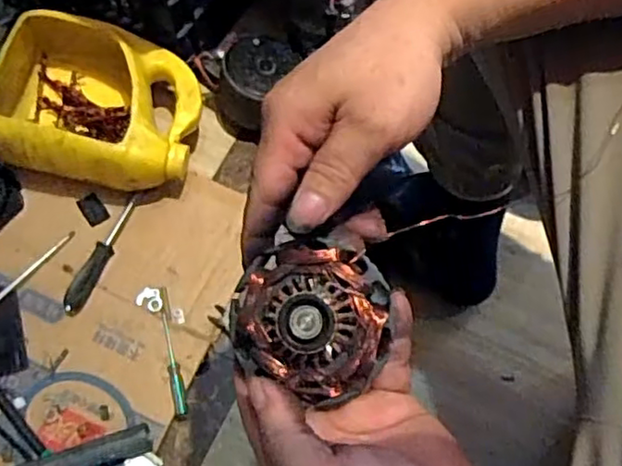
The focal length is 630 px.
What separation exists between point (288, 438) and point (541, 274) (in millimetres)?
538

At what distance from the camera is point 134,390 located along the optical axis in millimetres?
669

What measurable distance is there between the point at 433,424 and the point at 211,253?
18.07 inches

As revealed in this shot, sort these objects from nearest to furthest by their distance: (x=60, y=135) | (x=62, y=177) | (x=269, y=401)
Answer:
(x=269, y=401)
(x=60, y=135)
(x=62, y=177)

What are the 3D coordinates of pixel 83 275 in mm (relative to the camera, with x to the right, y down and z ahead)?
(-248, 47, 688)

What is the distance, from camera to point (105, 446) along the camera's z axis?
0.62 m

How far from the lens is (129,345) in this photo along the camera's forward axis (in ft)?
2.25

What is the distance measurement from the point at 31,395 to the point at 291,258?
0.49 m

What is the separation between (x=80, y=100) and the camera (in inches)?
30.24

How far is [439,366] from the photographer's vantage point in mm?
702

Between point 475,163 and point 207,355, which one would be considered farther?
point 207,355

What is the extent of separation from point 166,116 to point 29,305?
0.28m

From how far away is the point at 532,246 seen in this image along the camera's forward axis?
73.6cm

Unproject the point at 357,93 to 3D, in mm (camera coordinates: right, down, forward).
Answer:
(20, -60, 273)

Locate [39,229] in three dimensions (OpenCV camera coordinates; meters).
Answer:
(-0.316, -0.004, 0.732)

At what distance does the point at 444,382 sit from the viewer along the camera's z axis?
0.70 meters

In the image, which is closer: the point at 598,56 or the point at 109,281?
the point at 598,56

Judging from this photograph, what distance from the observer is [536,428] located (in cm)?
68.0

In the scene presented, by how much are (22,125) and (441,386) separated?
0.53 meters

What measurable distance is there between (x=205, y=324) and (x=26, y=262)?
22.0 centimetres

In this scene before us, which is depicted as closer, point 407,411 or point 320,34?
point 407,411

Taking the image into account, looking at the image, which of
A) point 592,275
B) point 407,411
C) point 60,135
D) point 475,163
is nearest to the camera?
point 407,411

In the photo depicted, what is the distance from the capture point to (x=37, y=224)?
736 millimetres
